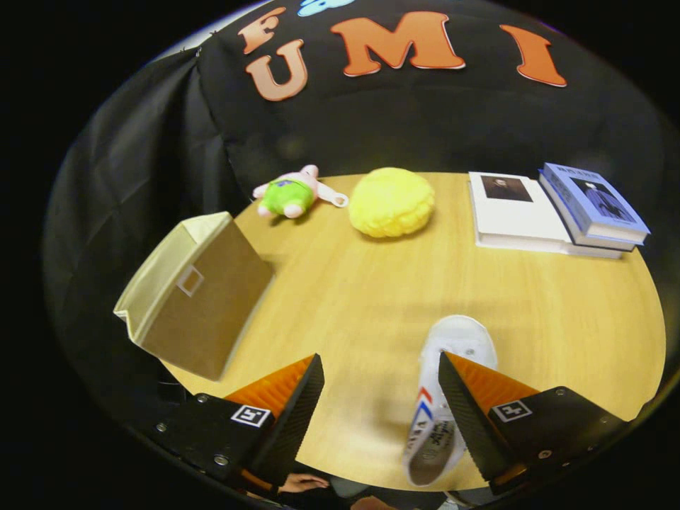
distance camera to the white shoe near [435, 414]: 157 millimeters
the point at [489, 105] camera range: 396 millimeters
the beige fabric storage box near [202, 297] camera distance: 293 millimeters
depth reading for the yellow fluffy cushion near [392, 202]: 354 millimeters
farther-by the point at [247, 161] vs the point at [331, 216]: 432 millimeters
the wooden table near [358, 297] distance from viewpoint: 346 millimeters
